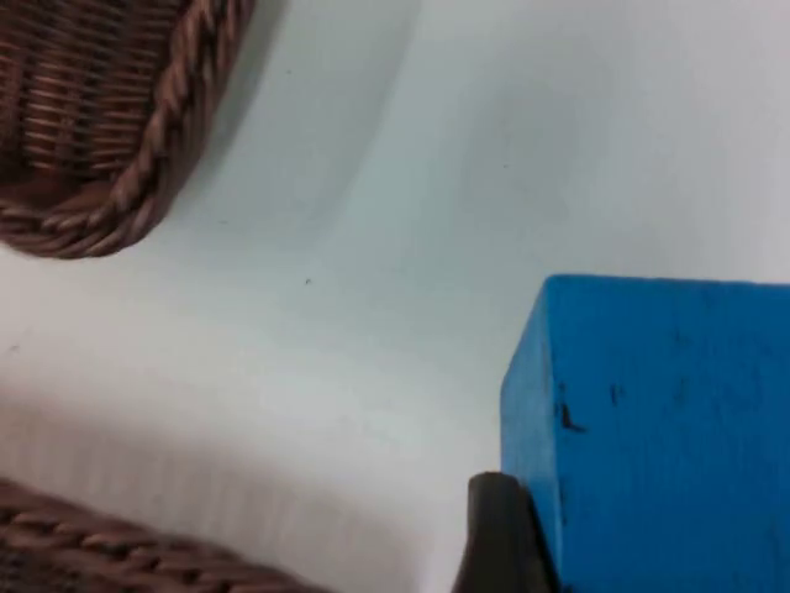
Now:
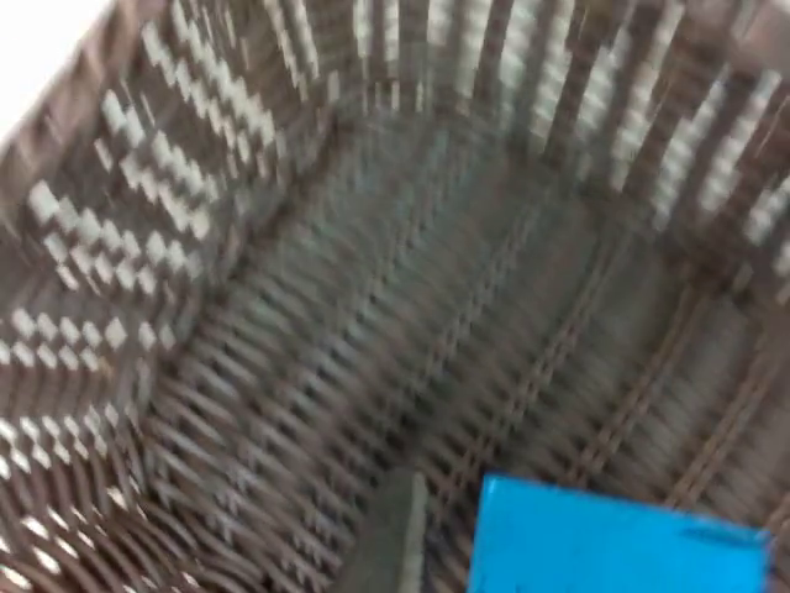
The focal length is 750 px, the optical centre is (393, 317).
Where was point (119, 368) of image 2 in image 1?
out of view
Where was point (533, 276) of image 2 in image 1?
out of view
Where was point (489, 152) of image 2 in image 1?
out of view
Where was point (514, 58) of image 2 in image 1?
out of view
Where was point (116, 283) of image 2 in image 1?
out of view
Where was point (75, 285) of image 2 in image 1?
out of view
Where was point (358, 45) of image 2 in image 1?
out of view
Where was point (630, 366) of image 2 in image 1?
out of view
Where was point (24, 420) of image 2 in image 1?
out of view
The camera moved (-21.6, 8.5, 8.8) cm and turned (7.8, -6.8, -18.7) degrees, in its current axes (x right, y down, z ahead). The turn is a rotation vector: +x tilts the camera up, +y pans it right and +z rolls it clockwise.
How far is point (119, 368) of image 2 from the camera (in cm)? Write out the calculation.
In image 1: out of view, so can't triangulate
Depth ~ 19.1 cm
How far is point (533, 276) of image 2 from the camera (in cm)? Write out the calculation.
In image 1: out of view, so can't triangulate
Depth ~ 19.7 cm
